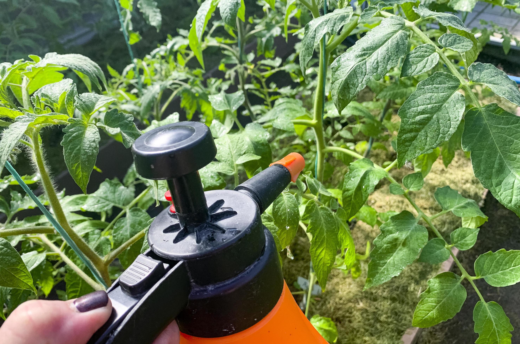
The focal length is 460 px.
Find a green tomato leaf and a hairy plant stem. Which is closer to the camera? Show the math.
Green tomato leaf: pixel (368, 59), depth ≈ 31.8 cm
Hairy plant stem: pixel (61, 212), depth ≈ 38.2 cm
Comparison: 31.8 < 38.2
Closer to the camera: green tomato leaf
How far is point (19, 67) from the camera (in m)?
0.38
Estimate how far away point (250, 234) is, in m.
0.25
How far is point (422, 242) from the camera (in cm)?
41.3
